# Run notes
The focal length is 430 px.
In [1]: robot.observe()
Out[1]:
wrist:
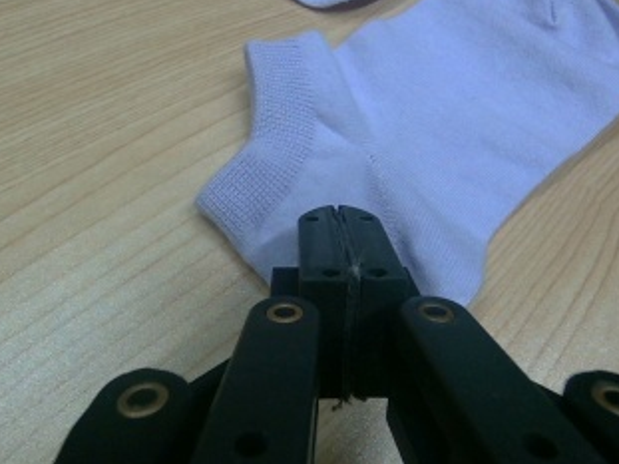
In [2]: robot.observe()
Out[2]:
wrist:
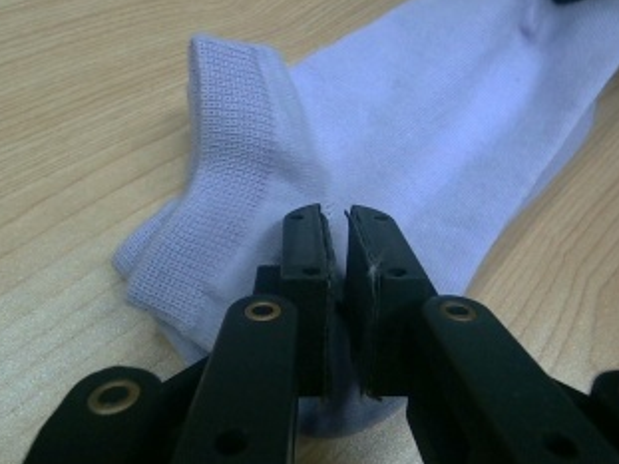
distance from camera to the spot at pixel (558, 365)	11.3 centimetres
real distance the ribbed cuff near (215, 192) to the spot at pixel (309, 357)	4.4 centimetres
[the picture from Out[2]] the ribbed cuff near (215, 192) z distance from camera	9.8 centimetres
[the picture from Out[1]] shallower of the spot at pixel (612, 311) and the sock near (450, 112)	the spot at pixel (612, 311)
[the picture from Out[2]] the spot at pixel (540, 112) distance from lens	14.8 centimetres
